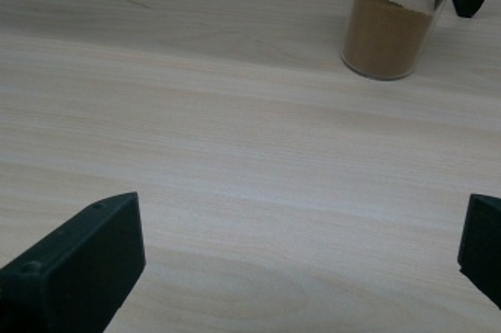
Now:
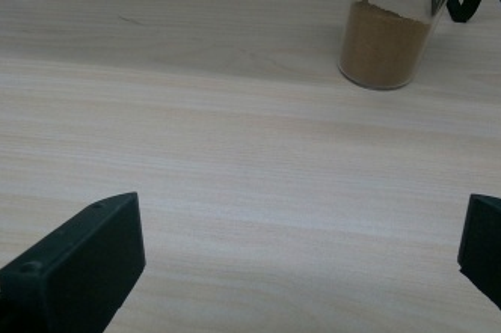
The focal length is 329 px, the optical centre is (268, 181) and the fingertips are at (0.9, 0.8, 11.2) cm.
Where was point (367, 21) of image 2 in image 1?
[369, 11]
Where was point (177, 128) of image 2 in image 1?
[179, 109]
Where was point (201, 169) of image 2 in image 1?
[201, 148]
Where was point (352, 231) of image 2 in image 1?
[345, 212]
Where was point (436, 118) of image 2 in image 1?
[435, 109]
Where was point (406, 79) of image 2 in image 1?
[407, 70]
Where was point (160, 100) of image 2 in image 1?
[164, 81]
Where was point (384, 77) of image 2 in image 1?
[385, 68]
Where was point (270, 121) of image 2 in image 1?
[271, 105]
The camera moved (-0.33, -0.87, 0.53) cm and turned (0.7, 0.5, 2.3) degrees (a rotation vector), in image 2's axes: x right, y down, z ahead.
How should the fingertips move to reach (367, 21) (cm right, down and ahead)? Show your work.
Match in image 1: (369, 11)
Lens distortion: small
Corrected for the turn = (369, 11) rotated by (-0.7, -0.5, -2.3) degrees = (358, 13)
Disparity in x = 358 − 367 = -9 px, too small to triangulate
Depth ≈ 21.6 cm
Right of the camera = (x − centre x) × depth ÷ focal length = (367 − 268) × 21.6 ÷ 329 = 6.5 cm
Down from the camera = (y − centre y) × depth ÷ focal length = (21 − 181) × 21.6 ÷ 329 = -10.5 cm
Offset = (right, down, depth) − fingertips = (6.5, -10.5, 21.6) − (0.9, 0.8, 11.2) = (5.6, -11.3, 10.4) cm
Would closing now pinch that exact spot? no
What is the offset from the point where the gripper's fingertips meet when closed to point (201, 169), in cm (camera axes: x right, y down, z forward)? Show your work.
Match in image 1: (201, 148)
Lens distortion: small
Corrected for the turn = (201, 148) rotated by (-0.7, -0.5, -2.3) degrees = (197, 155)
Disparity in y = 155 − 169 = -14 px
Pixels from centre = 155 − 181 = -26 px
Depth = (focal length × move down − pixels from centre × move ahead) ÷ disparity = (329 × (-0.87) − (-26) × 0.53) ÷ (-14) = (-286.23 − (-13.78)) ÷ (-14) = -272.45 ÷ (-14) = 19.5 cm
Right of the camera = (x − centre x) × depth ÷ focal length = (201 − 268) × 19.5 ÷ 329 = -4.0 cm
Down from the camera = (y − centre y) × depth ÷ focal length = (169 − 181) × 19.5 ÷ 329 = -0.7 cm
Offset = (right, down, depth) − fingertips = (-4.0, -0.7, 19.5) − (0.9, 0.8, 11.2) = (-4.9, -1.5, 8.3) cm
Would closing now pinch that exact spot? no
